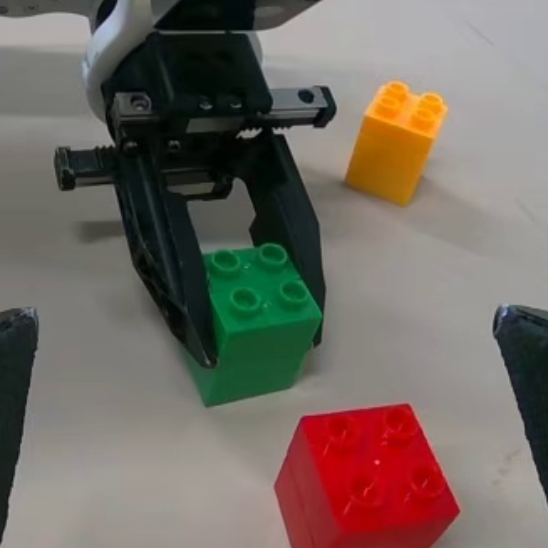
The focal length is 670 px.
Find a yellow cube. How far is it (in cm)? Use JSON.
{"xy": [396, 141], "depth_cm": 26.8}
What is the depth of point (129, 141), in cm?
20.4
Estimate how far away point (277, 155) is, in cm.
22.1
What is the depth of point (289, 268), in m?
0.197
